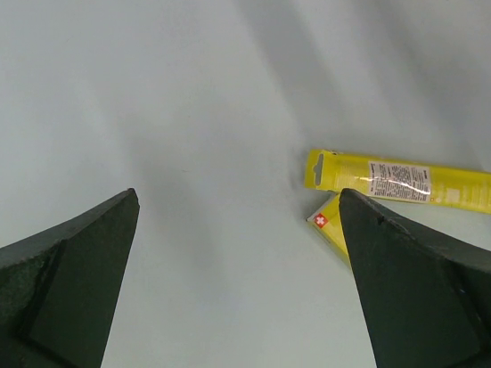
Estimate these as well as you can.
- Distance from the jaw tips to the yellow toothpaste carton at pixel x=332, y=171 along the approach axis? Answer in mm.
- Approx. 102 millimeters
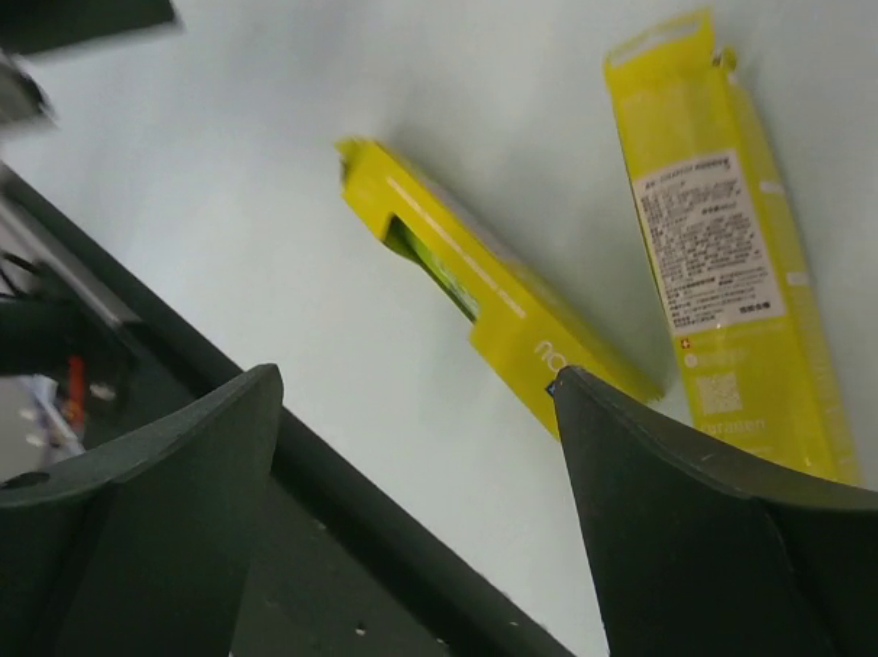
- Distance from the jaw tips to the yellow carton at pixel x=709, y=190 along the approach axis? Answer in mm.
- Approx. 60 millimeters
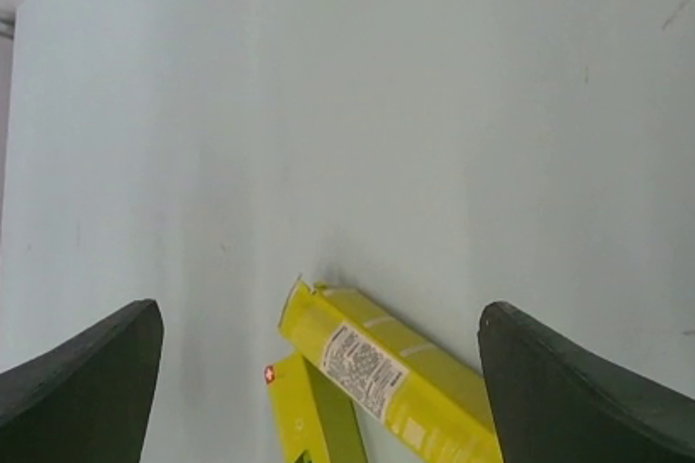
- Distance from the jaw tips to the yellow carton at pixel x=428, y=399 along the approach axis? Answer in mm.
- Approx. 57 millimeters
